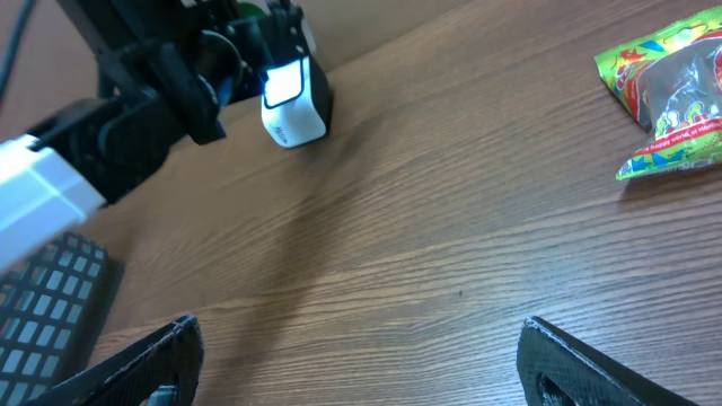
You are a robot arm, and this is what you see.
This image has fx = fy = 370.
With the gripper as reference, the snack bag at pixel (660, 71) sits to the right.
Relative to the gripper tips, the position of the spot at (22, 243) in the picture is higher.
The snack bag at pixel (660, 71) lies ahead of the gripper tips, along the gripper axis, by 22.5 centimeters.
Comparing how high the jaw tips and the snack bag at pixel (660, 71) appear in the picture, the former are lower.
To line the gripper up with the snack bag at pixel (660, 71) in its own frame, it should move 23.1 centimeters to the right and 4.6 centimeters up.
